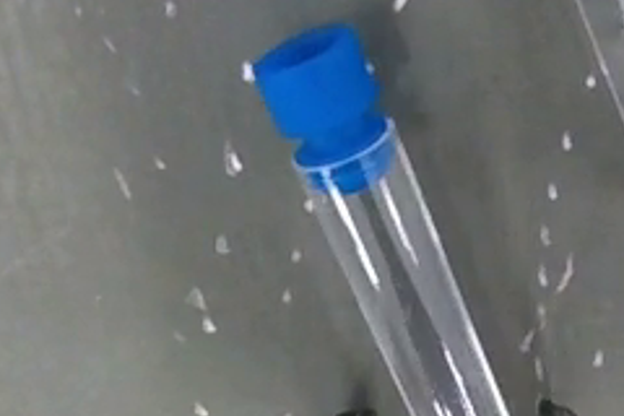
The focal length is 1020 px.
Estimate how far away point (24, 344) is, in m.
0.14
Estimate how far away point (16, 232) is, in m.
0.13
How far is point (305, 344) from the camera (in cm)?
14.2
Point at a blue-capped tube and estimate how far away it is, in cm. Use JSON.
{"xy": [318, 89], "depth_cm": 11.6}
